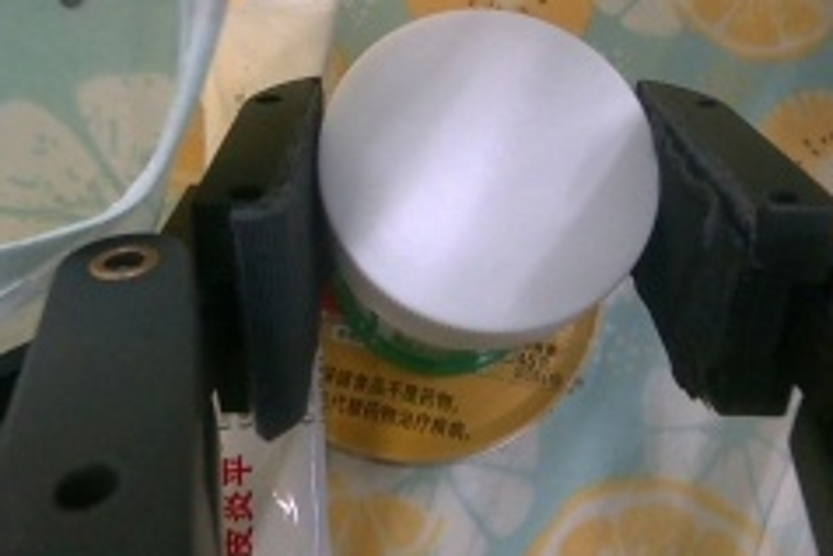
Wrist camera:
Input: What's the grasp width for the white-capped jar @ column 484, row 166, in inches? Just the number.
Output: 1.5
